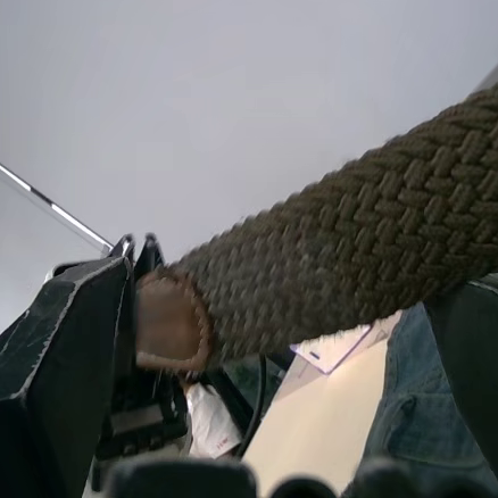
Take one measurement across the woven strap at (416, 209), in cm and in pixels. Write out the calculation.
Real size ≈ 2.9 cm
Edges: (384, 145), (455, 284)
Size in the image = √((455 - 384)² + (284 - 145)²) = 156 px
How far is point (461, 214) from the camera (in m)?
0.077
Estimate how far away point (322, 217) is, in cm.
8.7
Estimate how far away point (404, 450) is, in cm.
30.5
